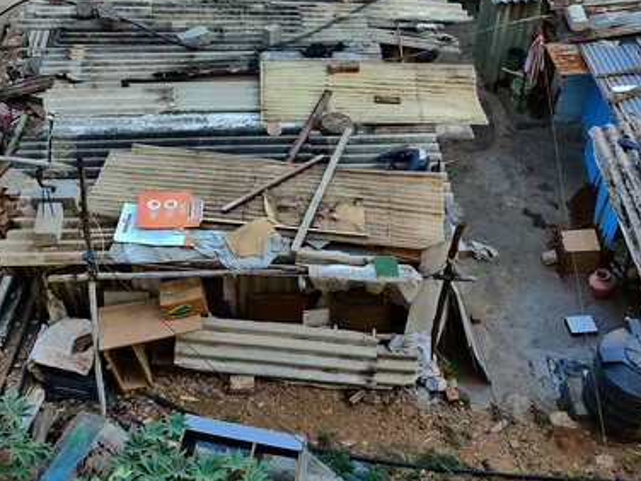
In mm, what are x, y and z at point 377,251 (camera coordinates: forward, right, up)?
(7761, 654, -121)

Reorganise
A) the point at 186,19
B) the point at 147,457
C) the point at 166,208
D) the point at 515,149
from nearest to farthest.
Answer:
1. the point at 147,457
2. the point at 166,208
3. the point at 186,19
4. the point at 515,149

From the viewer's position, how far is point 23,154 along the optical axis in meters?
8.65

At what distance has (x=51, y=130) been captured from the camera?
8763 millimetres

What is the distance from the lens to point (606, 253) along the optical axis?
36.8 feet

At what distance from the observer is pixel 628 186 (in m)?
9.64

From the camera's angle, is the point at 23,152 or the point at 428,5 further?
the point at 428,5

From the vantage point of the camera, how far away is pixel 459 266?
11.3 m

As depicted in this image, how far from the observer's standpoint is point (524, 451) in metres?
8.54

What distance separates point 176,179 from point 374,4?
517 cm

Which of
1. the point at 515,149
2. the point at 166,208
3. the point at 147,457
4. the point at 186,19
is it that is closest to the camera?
the point at 147,457

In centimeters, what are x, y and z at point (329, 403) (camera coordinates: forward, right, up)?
(834, 11, -199)

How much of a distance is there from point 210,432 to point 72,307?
112 inches

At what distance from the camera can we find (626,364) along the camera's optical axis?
8.34m

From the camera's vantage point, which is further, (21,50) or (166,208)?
(21,50)

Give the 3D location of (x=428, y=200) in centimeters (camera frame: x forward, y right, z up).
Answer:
(804, 129, 49)

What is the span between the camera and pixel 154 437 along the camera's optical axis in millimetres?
4908

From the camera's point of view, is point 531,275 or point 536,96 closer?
point 531,275

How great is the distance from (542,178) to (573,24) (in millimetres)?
2877

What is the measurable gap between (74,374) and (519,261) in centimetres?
744

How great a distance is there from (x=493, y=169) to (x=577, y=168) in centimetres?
162

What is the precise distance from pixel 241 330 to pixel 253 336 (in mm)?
167

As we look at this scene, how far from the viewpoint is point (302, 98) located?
9248mm
